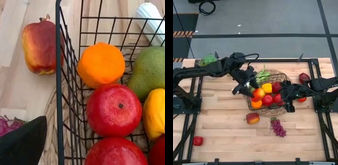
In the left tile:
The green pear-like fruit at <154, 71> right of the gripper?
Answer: yep
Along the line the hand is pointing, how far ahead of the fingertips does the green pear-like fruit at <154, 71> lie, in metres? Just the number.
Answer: 0.152
